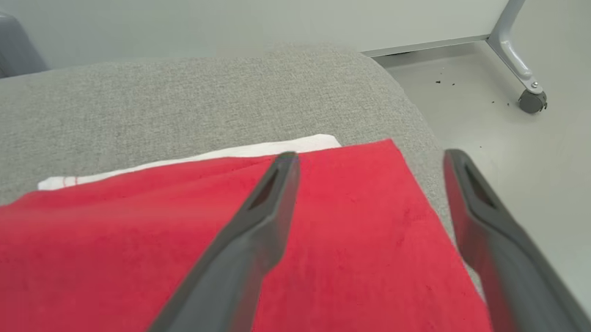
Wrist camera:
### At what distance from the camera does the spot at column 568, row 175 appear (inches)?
27.5

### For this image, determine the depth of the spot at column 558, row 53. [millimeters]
934

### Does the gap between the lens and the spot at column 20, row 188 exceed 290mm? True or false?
false

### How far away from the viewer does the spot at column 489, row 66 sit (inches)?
35.4

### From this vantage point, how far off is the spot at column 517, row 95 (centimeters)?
83.7

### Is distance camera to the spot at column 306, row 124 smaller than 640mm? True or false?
true

